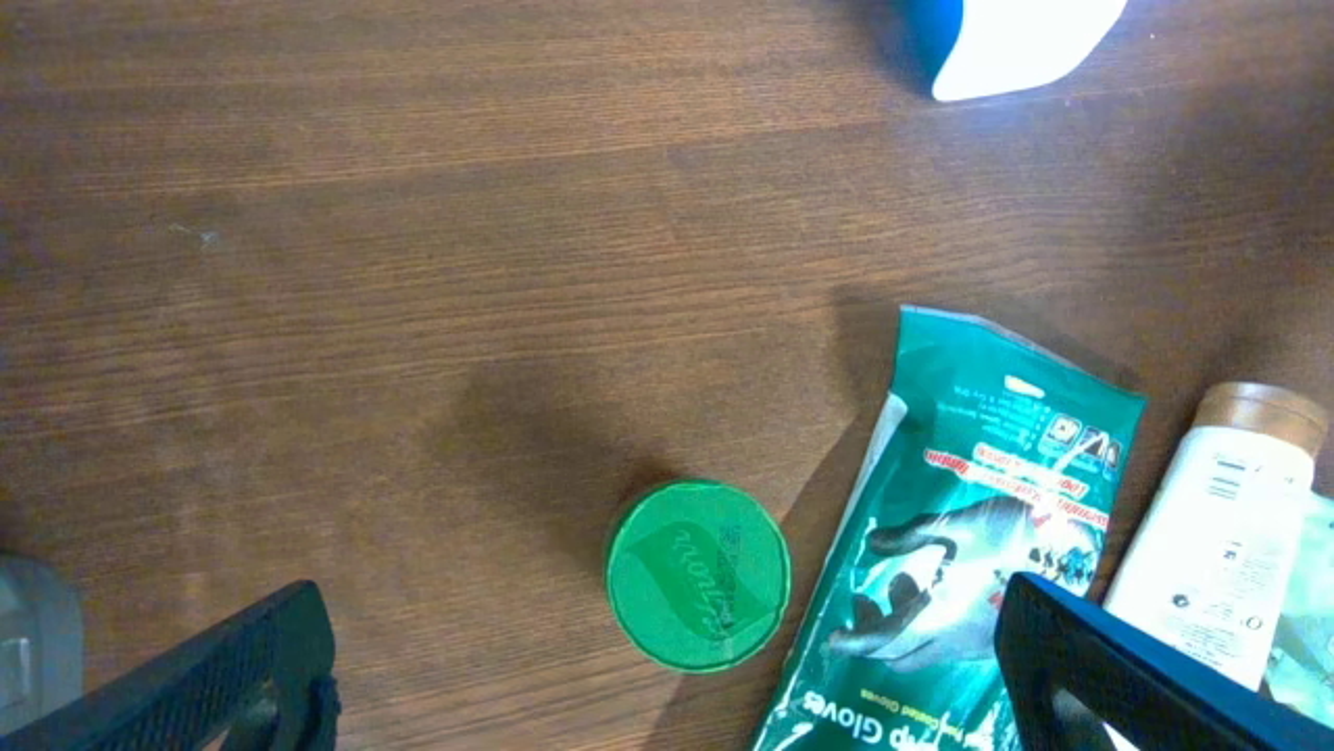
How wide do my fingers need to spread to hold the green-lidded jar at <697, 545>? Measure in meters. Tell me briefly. To fit around the green-lidded jar at <697, 545>, the fingers should spread 0.065 meters.
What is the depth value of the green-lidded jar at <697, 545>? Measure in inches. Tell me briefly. The green-lidded jar at <697, 545> appears at a camera distance of 9.6 inches.
